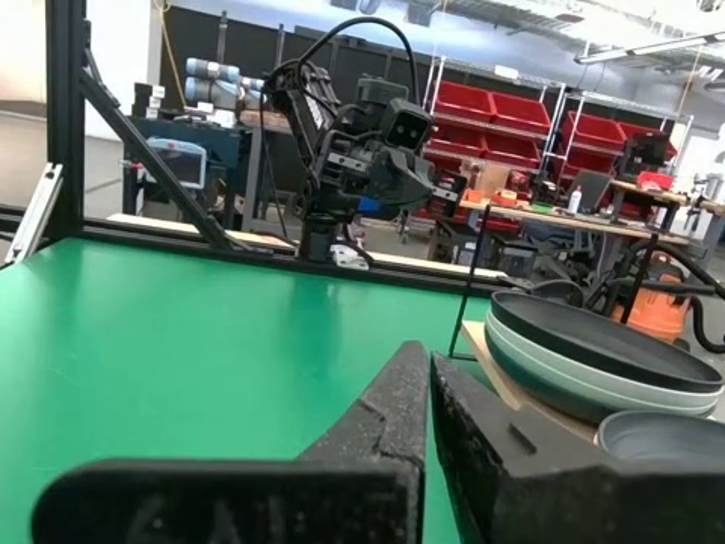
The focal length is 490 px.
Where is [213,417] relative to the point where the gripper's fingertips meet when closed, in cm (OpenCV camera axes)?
(-12.1, 8.7, 24.6)

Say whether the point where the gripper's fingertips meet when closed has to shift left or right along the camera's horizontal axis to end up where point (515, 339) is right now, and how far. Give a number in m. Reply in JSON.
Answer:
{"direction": "right", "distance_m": 0.114}

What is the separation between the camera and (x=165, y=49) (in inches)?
135.61

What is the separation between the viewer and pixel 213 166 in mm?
2505

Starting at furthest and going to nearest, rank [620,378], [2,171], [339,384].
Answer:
[2,171]
[339,384]
[620,378]

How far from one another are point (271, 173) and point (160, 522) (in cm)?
263.1

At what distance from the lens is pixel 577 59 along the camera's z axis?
14.866 ft

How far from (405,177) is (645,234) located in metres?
3.026

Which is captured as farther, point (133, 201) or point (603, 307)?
point (603, 307)

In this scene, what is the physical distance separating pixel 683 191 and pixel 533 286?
313.8cm

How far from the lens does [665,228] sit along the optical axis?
331.8cm

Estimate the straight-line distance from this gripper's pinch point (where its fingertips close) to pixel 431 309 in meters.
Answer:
0.561

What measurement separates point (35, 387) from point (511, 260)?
277.0 cm

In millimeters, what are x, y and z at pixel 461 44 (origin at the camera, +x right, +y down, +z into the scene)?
(917, -2101, 4484)

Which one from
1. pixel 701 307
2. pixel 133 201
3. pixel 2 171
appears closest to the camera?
pixel 133 201

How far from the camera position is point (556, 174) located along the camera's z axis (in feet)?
12.801

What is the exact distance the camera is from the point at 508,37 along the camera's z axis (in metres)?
4.512

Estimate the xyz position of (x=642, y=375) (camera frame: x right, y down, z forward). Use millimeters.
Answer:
(206, 76, 352)

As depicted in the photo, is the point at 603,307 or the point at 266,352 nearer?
the point at 266,352

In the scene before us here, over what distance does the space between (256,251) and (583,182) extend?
10.721ft

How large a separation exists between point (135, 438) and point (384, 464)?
13.19 inches

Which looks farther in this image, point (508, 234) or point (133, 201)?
point (508, 234)

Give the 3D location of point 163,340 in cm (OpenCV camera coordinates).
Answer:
(-18.2, 6.3, 44.9)

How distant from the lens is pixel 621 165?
12.407 ft

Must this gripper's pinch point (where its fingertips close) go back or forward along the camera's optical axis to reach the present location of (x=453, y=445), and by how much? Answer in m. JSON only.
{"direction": "back", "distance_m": 0.028}

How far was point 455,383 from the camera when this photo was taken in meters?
0.083

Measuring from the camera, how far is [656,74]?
461.7 cm
